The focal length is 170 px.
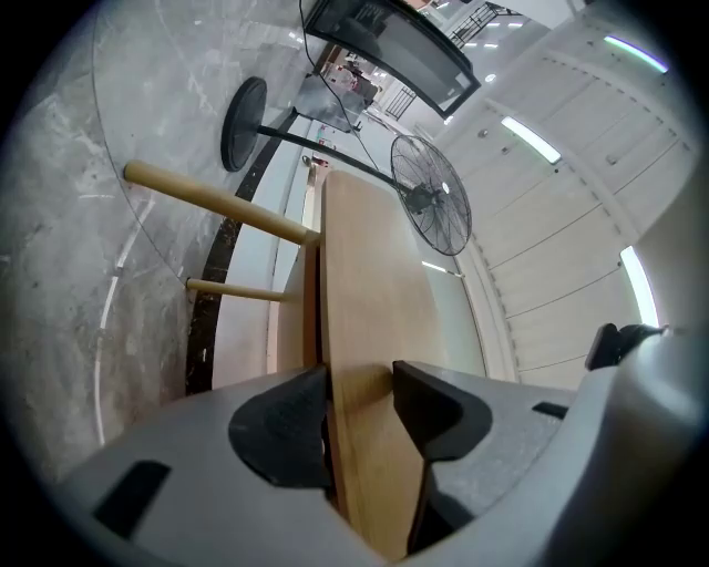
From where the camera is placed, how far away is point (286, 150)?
1100 millimetres

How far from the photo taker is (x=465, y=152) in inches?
94.74

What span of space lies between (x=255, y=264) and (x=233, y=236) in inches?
7.15

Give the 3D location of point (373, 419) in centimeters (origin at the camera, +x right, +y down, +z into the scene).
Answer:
(1.1, 8.7, 8.6)

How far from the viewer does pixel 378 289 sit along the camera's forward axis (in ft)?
0.392

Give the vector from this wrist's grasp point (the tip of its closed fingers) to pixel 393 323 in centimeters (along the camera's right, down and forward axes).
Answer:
(1.9, -2.2, 0.4)

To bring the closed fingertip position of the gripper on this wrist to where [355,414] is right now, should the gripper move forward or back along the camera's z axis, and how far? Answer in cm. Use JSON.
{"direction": "back", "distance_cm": 2.7}

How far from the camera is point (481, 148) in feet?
6.941

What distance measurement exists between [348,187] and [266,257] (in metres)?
0.670

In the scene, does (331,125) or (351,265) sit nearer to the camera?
(351,265)

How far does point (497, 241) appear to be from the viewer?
196.7cm

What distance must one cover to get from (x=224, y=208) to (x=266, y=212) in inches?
2.51

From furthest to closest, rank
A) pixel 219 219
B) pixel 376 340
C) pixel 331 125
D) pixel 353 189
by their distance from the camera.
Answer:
pixel 331 125 > pixel 219 219 > pixel 353 189 > pixel 376 340

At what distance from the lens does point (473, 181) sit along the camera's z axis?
2310mm

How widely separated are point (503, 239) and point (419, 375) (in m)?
2.812

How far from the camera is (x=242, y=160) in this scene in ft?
1.863

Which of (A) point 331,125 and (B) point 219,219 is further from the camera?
(A) point 331,125

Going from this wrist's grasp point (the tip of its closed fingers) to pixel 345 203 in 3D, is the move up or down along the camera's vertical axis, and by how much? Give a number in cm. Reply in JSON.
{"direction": "up", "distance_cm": 12.0}

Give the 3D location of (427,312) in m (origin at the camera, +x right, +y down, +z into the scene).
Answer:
(0.058, 0.027, 0.129)

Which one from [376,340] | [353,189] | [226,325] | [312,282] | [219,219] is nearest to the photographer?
[376,340]

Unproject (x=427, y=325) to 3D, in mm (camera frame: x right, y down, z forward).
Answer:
(56, 36, 125)

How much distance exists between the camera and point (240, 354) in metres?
0.491

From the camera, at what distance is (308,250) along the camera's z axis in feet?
0.773

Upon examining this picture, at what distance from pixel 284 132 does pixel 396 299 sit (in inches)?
33.58

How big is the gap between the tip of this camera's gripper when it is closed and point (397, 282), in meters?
0.059

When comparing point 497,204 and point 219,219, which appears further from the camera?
point 497,204

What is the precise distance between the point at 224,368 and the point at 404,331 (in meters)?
0.639
